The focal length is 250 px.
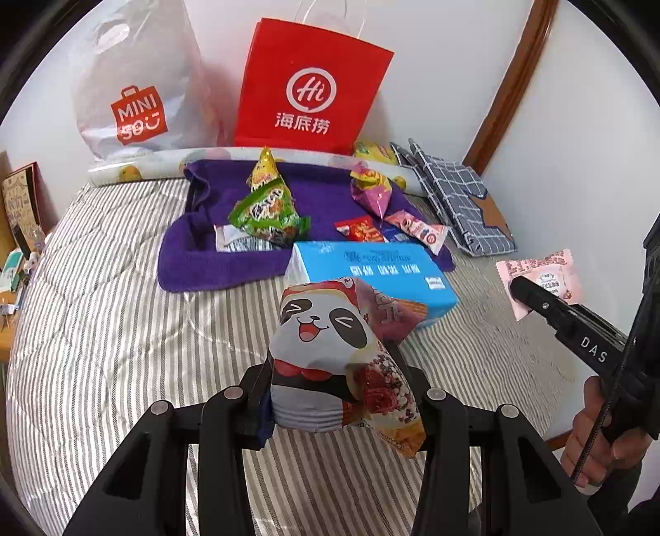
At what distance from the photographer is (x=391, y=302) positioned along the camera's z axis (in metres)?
0.116

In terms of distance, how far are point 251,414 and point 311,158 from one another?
1.326ft

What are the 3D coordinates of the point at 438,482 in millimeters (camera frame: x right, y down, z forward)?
(23, 46, 40)

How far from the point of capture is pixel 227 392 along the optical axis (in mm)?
74

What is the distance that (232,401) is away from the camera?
6.9 centimetres

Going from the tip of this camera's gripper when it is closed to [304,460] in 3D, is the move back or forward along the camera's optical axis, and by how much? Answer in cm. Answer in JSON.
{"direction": "forward", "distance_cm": 2.4}

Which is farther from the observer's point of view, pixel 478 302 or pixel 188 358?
pixel 478 302

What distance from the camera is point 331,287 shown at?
103 mm

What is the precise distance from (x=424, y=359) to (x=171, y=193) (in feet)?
1.317

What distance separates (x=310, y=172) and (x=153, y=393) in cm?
37.7

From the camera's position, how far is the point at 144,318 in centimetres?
18.2

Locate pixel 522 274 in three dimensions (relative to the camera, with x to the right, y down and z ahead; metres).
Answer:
(0.154, -0.005, 0.166)

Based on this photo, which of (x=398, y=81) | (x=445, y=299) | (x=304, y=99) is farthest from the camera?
(x=398, y=81)

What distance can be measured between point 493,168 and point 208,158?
77.4 centimetres

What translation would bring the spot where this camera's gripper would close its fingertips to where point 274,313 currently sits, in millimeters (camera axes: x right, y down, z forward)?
(-57, -4, 103)

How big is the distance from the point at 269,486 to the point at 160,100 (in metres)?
0.466

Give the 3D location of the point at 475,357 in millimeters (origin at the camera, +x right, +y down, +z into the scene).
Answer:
(174, 94, 270)

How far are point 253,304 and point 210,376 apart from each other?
0.083m

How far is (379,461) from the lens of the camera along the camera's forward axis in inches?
6.57

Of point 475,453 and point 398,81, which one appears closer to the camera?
point 475,453

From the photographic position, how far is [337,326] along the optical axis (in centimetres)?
8.3

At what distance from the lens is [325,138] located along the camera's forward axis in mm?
413

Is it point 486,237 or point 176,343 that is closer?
point 176,343

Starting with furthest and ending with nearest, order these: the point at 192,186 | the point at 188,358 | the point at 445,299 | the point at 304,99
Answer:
the point at 304,99 → the point at 192,186 → the point at 445,299 → the point at 188,358

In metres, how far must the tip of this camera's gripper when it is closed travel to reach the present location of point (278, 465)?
0.110

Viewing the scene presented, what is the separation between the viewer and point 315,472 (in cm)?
15.1

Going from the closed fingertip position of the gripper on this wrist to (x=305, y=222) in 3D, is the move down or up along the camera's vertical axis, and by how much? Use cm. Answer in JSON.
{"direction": "up", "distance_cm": 8.9}
